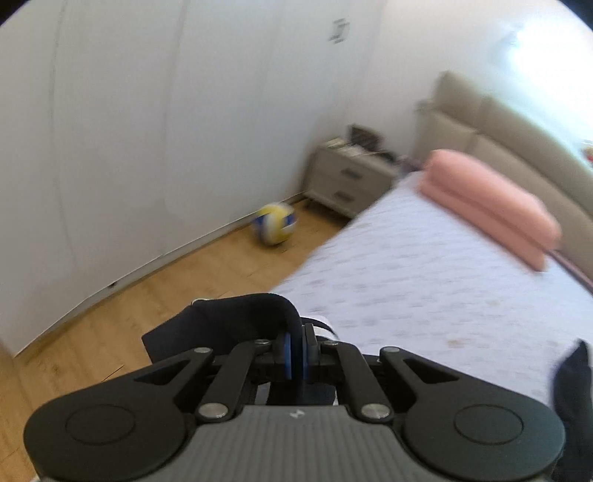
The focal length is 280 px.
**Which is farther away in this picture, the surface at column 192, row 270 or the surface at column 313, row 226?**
That's the surface at column 313, row 226.

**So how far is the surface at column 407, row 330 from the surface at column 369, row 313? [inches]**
About 2.5 inches, straight-line.

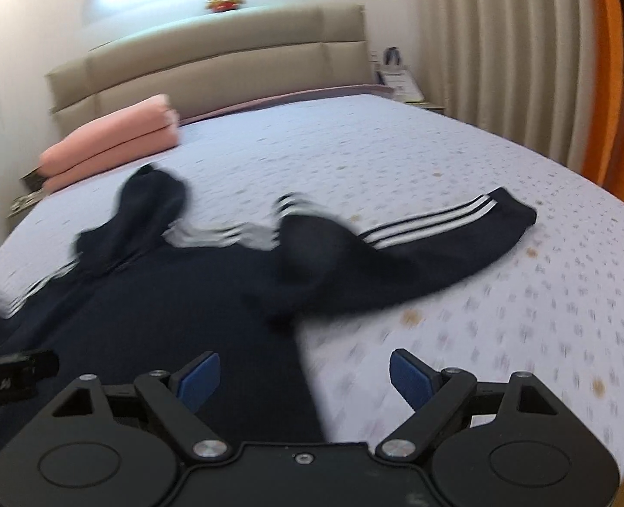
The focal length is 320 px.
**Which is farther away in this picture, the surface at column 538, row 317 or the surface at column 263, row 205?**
That's the surface at column 263, row 205.

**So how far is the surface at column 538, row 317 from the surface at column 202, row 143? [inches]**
About 44.0 inches, straight-line.

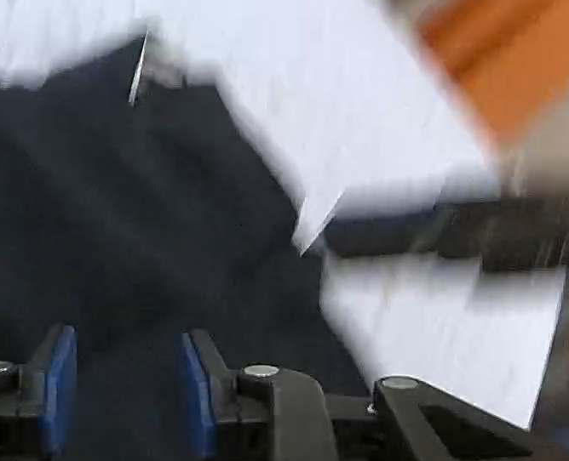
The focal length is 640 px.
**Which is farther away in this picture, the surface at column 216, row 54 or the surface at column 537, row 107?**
That's the surface at column 537, row 107.

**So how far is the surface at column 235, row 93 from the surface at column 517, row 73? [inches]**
About 51.4 inches, straight-line.

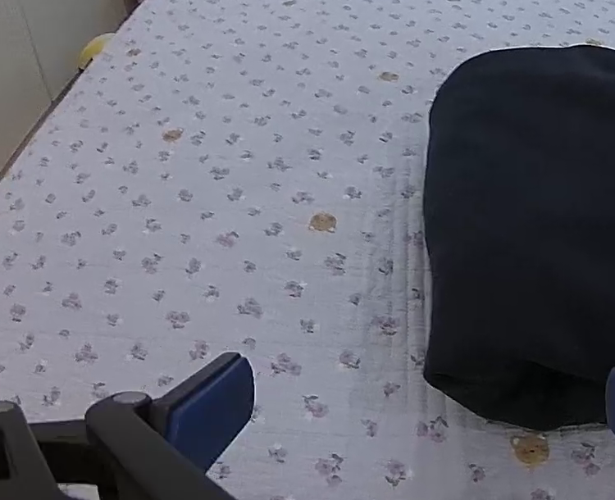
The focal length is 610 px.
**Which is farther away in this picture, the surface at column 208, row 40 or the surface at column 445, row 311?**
That's the surface at column 208, row 40.

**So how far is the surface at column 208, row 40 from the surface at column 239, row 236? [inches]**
About 14.4 inches, straight-line.

